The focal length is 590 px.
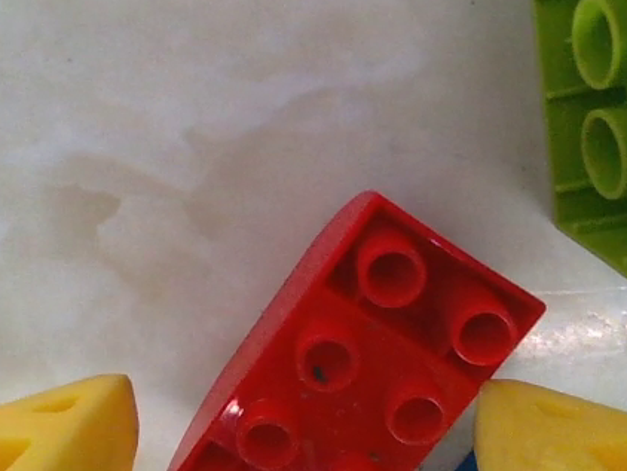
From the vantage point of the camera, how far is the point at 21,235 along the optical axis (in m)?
0.10

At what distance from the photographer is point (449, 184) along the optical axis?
102 millimetres

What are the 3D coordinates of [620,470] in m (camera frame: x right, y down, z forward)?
(0.038, 0.029, 0.075)

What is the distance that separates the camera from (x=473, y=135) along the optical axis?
0.325ft

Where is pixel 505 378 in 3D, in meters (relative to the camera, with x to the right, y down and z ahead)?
(0.036, 0.027, 0.112)

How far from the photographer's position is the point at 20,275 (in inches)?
4.21

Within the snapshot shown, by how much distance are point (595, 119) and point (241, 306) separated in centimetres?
6.6

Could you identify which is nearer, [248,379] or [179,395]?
[248,379]

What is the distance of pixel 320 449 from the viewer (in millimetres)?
89

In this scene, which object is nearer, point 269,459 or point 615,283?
point 269,459

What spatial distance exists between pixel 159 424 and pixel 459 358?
0.06 metres

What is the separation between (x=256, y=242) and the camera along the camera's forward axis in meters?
0.10

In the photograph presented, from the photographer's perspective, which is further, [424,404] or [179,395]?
[179,395]

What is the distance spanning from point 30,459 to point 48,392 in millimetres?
18

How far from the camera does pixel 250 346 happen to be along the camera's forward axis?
0.320 ft

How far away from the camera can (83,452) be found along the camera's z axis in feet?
0.25

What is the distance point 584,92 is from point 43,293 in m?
0.10

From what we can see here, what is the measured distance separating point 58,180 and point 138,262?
0.02 meters

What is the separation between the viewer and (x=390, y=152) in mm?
100

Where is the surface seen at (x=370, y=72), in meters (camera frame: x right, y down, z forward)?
(0.009, -0.027, 0.096)

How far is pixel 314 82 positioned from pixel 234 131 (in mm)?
16
